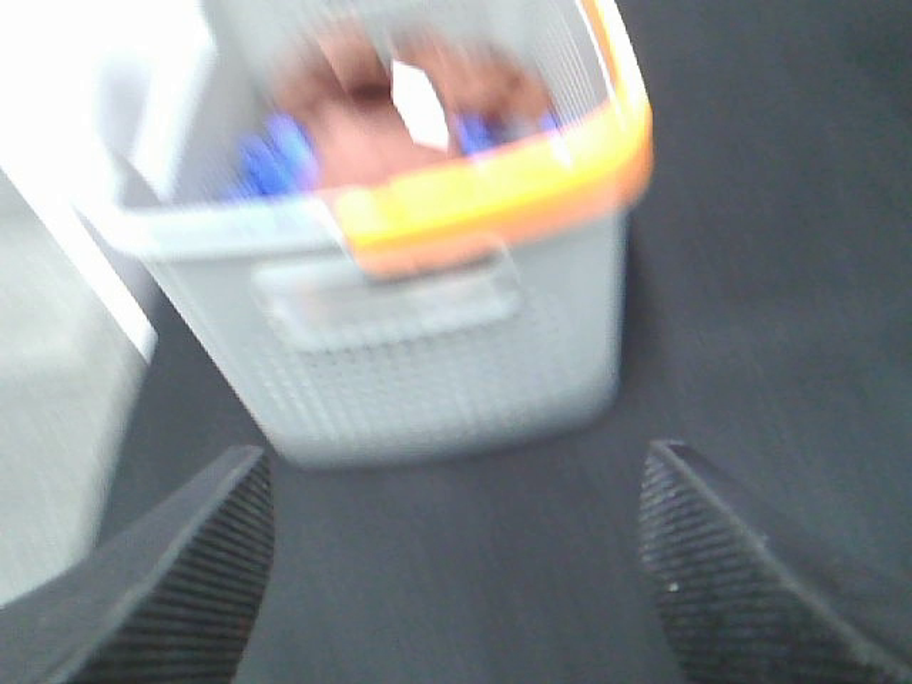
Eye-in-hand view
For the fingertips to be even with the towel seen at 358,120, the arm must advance 43.2 cm.
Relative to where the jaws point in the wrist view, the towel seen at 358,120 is 2.0 cm up.
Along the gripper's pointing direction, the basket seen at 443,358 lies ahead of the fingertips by 24.2 cm.
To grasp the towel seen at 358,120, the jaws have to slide left.
